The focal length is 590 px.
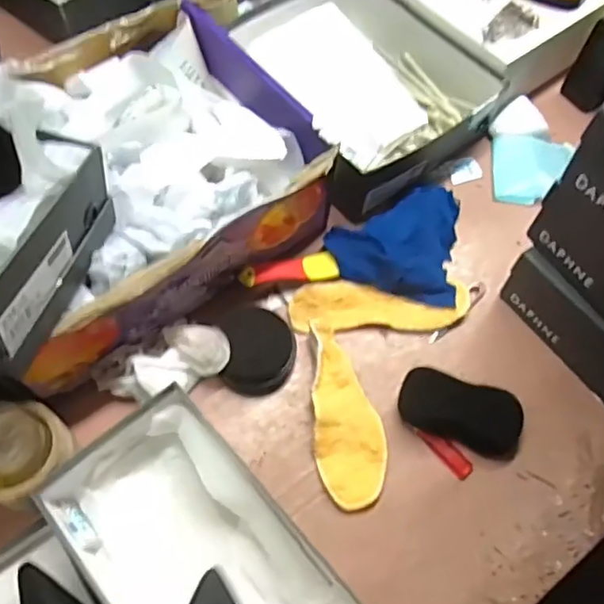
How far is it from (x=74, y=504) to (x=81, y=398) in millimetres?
116

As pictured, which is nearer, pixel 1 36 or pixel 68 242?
pixel 68 242

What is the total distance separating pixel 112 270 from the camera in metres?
0.547

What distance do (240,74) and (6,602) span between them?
23.43 inches

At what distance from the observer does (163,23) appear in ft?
2.371

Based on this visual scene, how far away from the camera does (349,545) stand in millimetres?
582

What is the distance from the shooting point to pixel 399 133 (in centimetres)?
77.3

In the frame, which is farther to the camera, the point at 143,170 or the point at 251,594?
the point at 143,170

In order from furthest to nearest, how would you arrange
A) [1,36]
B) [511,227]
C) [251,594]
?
[1,36] > [511,227] > [251,594]

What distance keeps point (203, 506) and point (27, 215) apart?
0.318 metres

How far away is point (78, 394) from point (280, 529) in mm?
264

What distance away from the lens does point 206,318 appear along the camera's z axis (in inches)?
26.67

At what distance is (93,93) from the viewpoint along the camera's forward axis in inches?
25.64

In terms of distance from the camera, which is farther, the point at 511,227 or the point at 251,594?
the point at 511,227

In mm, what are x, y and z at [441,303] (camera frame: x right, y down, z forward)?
(163, 1, 695)

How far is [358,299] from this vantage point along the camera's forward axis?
69.7 centimetres

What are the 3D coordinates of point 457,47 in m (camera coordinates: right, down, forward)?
(0.207, -0.337, 0.788)

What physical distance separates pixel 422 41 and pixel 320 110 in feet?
0.579

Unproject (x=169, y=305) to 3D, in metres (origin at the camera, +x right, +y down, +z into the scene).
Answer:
(-0.139, 0.004, 0.621)

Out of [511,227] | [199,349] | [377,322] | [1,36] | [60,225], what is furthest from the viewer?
[1,36]

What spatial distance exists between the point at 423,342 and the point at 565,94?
45.3cm

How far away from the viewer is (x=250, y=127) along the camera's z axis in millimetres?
651

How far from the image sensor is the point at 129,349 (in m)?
0.628
